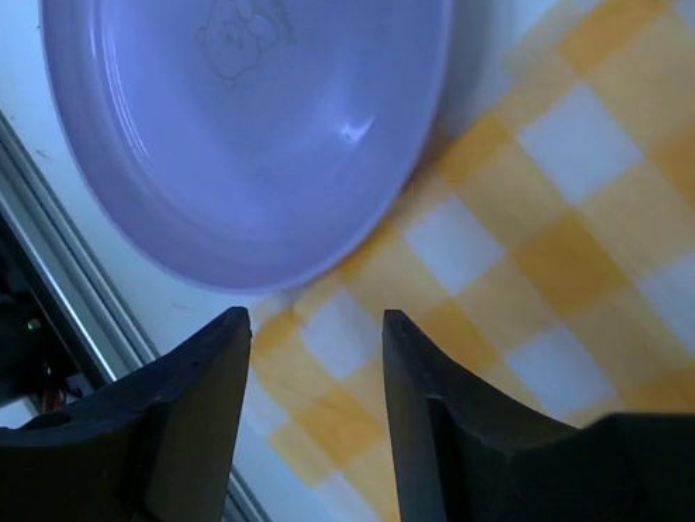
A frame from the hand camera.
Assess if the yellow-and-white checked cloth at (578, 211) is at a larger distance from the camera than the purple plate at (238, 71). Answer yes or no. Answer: no
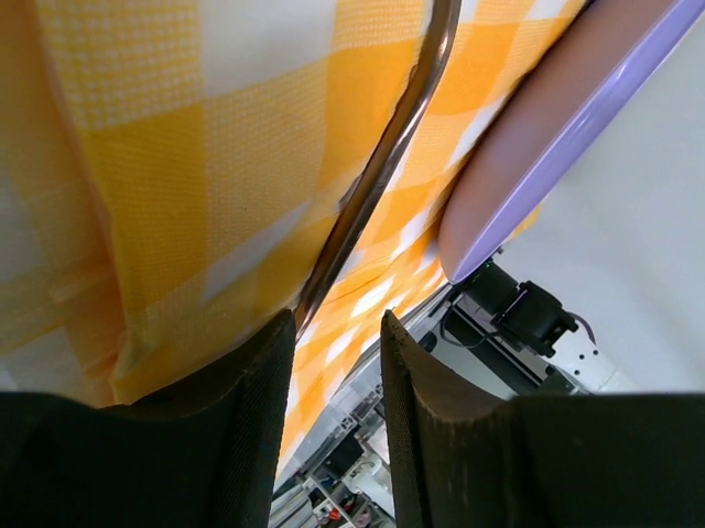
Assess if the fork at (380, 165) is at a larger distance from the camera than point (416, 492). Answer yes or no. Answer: yes
